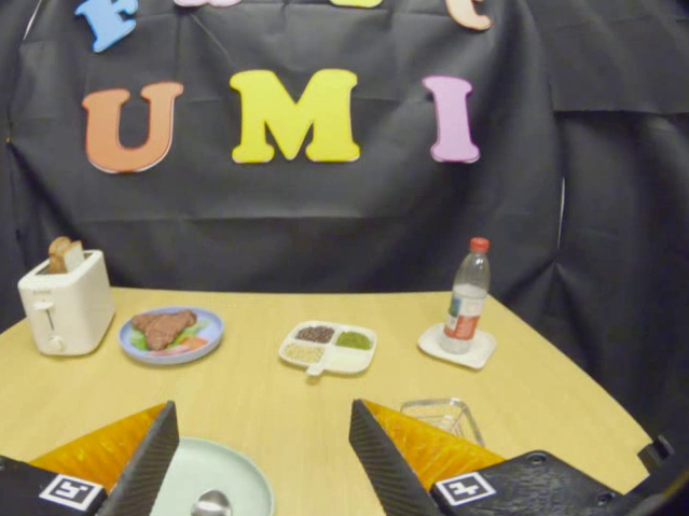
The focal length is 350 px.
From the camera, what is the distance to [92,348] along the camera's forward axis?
45.7cm

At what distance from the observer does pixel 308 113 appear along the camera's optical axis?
0.84m

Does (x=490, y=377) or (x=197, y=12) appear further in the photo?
(x=197, y=12)

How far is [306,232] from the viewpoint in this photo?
91.8 cm

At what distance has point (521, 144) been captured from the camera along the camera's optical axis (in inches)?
35.45

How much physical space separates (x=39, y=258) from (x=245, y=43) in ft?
3.14

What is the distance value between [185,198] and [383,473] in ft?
2.93

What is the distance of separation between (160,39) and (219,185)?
0.56 meters

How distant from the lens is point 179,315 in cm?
59.1

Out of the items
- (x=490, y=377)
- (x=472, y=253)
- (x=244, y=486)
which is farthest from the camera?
(x=472, y=253)

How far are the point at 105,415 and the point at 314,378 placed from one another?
1.015 ft

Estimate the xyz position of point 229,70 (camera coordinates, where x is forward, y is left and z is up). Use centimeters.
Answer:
(76.8, 28.1, 58.3)

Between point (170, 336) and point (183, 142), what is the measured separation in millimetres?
590

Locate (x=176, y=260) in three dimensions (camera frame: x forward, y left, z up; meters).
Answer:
(0.867, 0.453, -0.007)

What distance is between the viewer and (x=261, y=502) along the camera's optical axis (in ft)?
0.77

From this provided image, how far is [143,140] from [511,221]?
109.1 cm

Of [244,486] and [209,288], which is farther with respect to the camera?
[209,288]

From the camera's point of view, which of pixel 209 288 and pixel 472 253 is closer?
pixel 472 253

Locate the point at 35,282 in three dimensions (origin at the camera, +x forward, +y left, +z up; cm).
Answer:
(37.7, 47.0, -4.7)

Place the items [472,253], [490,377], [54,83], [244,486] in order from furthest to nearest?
1. [54,83]
2. [472,253]
3. [490,377]
4. [244,486]

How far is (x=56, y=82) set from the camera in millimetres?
633

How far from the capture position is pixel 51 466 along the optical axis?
5.6 cm

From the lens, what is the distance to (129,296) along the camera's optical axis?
0.73 meters
